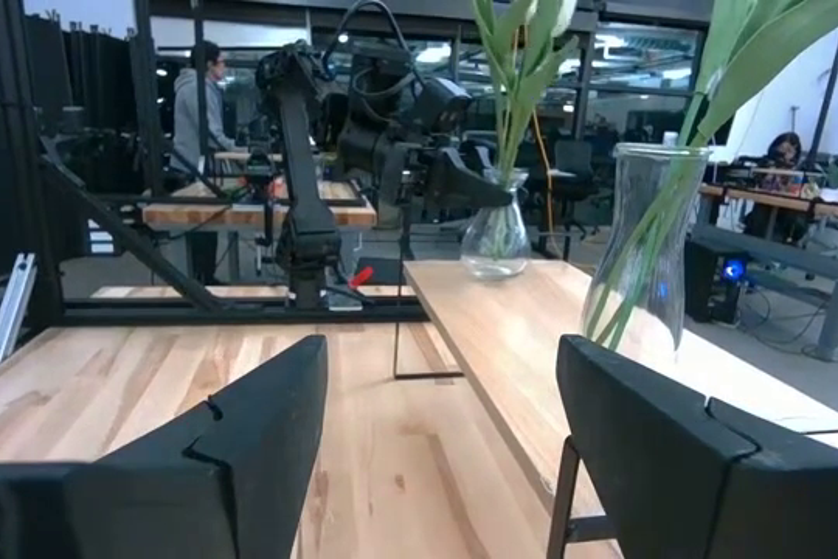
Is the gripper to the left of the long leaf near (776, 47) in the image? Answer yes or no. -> yes
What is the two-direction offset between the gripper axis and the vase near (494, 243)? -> The sideways and vertical offset from the gripper's axis to the vase near (494, 243) is 0.072 meters right and 0.088 meters down.
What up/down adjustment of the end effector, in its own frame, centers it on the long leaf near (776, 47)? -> For the arm to point straight at the long leaf near (776, 47), its up/down shift in the tool frame is 0.072 meters up.
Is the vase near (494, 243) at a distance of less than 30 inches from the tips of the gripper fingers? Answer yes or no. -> yes
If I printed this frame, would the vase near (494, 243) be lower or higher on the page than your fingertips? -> In the frame, the vase near (494, 243) appears higher than the fingertips.
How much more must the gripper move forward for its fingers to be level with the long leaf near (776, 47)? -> Ignoring sideways offset, the long leaf near (776, 47) is ahead of the fingertips along the gripper's axis by 0.147 meters.
